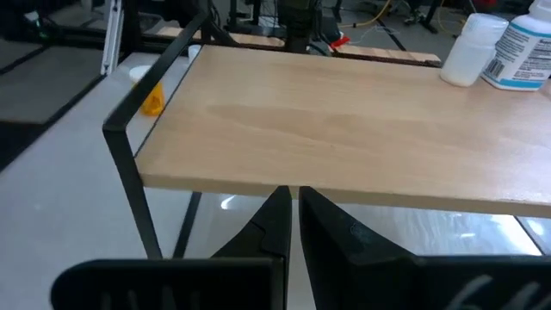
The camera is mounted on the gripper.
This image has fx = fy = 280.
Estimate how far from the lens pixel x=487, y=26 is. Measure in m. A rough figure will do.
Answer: Approximately 0.25 m.
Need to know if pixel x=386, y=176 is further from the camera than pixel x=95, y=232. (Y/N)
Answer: N.
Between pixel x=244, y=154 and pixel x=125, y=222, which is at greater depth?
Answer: Pixel x=125, y=222.
